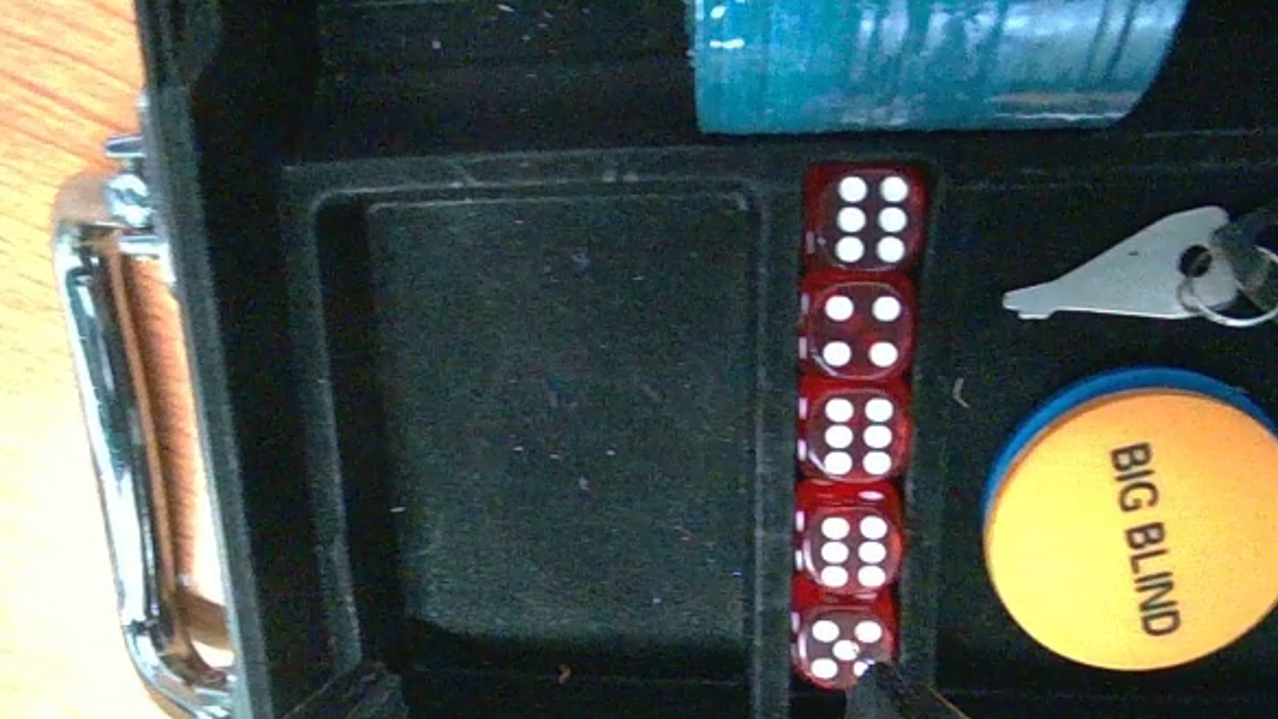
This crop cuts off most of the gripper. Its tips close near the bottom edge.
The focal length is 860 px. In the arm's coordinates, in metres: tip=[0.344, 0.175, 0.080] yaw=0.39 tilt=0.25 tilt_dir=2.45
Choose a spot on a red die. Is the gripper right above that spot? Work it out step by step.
Red die: at (855, 320)
Going straight down, the gripper lands at: (669, 509)
Error right in the image ≈ 0.028 m
Error up in the image ≈ 0.037 m
Image right, in the arm's axes = (cos(yaw), sin(yaw)) = (cos(0.39), sin(0.39)) = (0.925, 0.380)
Image up, in the arm's axes = (-sin(yaw), cos(yaw)) = (-0.380, 0.925)
Move = error right × image right + error up × image up = 0.028 × (0.925, 0.380) + 0.037 × (-0.380, 0.925) = (0.012, 0.045) m
Target = tip + move = (0.344, 0.175) + (0.012, 0.045) = (0.356, 0.220) m
Length of the move = √(0.012² + 0.045²) = 0.047 m
Lined up (within 0.02 m)? 0.047 ≥ 0.02, so no
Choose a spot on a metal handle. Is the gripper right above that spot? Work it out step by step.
Metal handle: at (97, 239)
Going straight down, the gripper lands at: (669, 509)
Error right in the image ≈ -0.104 m
Error up in the image ≈ 0.048 m
Image right, in the arm's axes = (cos(yaw), sin(yaw)) = (cos(0.39), sin(0.39)) = (0.925, 0.380)
Image up, in the arm's axes = (-sin(yaw), cos(yaw)) = (-0.380, 0.925)
Move = error right × image right + error up × image up = -0.104 × (0.925, 0.380) + 0.048 × (-0.380, 0.925) = (-0.114, 0.005) m
Target = tip + move = (0.344, 0.175) + (-0.114, 0.005) = (0.230, 0.180) m
Length of the move = √((-0.114)² + 0.005²) = 0.114 m
Lined up (within 0.02 m)? 0.114 ≥ 0.02, so no
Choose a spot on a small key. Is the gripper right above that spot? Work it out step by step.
Small key: at (1134, 276)
Going straight down, the gripper lands at: (669, 509)
Error right in the image ≈ 0.074 m
Error up in the image ≈ 0.043 m
Image right, in the arm's axes = (cos(yaw), sin(yaw)) = (cos(0.39), sin(0.39)) = (0.925, 0.380)
Image up, in the arm's axes = (-sin(yaw), cos(yaw)) = (-0.380, 0.925)
Move = error right × image right + error up × image up = 0.074 × (0.925, 0.380) + 0.043 × (-0.380, 0.925) = (0.052, 0.068) m
Target = tip + move = (0.344, 0.175) + (0.052, 0.068) = (0.396, 0.243) m
Length of the move = √(0.052² + 0.068²) = 0.086 m
Lined up (within 0.02 m)? 0.086 ≥ 0.02, so no
